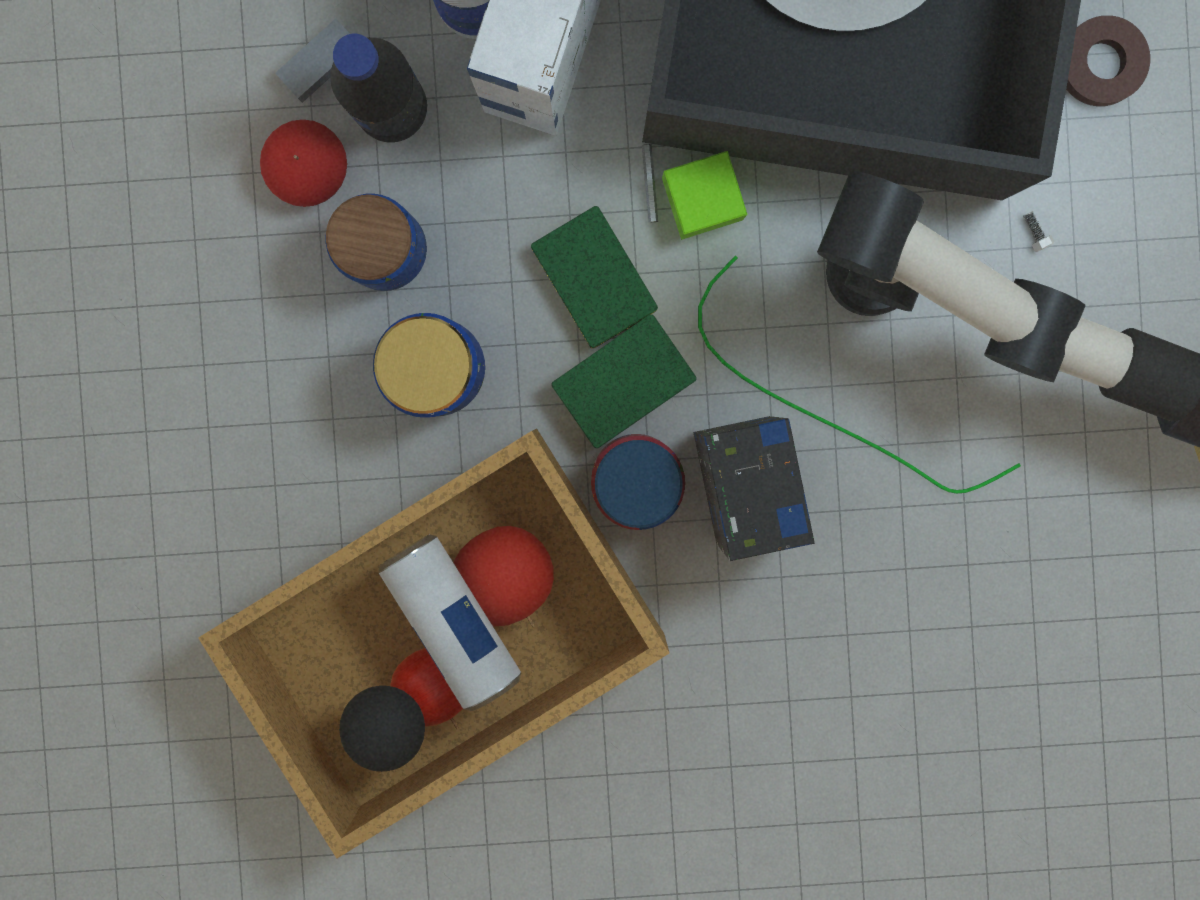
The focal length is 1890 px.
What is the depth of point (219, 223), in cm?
155.7
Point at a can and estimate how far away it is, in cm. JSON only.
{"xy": [450, 623], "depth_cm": 144.9}
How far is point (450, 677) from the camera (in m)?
1.459
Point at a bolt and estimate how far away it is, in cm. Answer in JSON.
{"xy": [1038, 233], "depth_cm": 154.7}
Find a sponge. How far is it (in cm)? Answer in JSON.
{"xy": [594, 277], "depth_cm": 153.1}
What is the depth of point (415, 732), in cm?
146.3
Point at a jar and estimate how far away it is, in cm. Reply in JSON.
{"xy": [376, 242], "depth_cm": 144.1}
